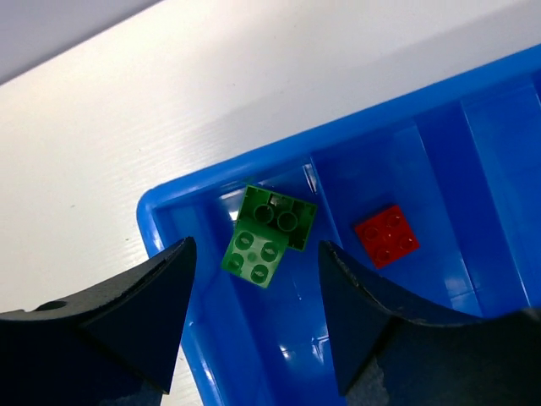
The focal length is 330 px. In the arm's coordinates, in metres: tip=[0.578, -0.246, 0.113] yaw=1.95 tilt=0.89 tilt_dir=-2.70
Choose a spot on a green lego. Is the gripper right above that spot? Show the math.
Green lego: pixel (262, 241)
Where the gripper would land: (267, 233)
Offset right in the picture ≈ -0.003 m
Offset up in the picture ≈ -0.005 m
Picture right, in the arm's axes = (cos(yaw), sin(yaw)) = (cos(1.95), sin(1.95)) = (-0.370, 0.929)
Picture up, in the arm's axes = (-sin(yaw), cos(yaw)) = (-0.929, -0.370)
Move = offset right · picture right + offset up · picture up = -0.003 · (-0.370, 0.929) + (-0.005) · (-0.929, -0.370) = (0.006, -0.001) m
Target = tip + move = (0.578, -0.246) + (0.006, -0.001) = (0.584, -0.247) m
Length of the move = √(0.006² + (-0.001)²) = 0.006 m
Lined up (within 0.02 m)? 0.006 < 0.02, so yes
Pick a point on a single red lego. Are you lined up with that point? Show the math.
Single red lego: pixel (385, 235)
Where the gripper would land: (267, 233)
Offset right in the picture ≈ 0.075 m
Offset up in the picture ≈ -0.001 m
Picture right, in the arm's axes = (cos(yaw), sin(yaw)) = (cos(1.95), sin(1.95)) = (-0.370, 0.929)
Picture up, in the arm's axes = (-sin(yaw), cos(yaw)) = (-0.929, -0.370)
Move = offset right · picture right + offset up · picture up = 0.075 · (-0.370, 0.929) + (-0.001) · (-0.929, -0.370) = (-0.027, 0.070) m
Target = tip + move = (0.578, -0.246) + (-0.027, 0.070) = (0.551, -0.176) m
Length of the move = √((-0.027)² + 0.070²) = 0.075 m
Lined up (within 0.02 m)? 0.075 ≥ 0.02, so no
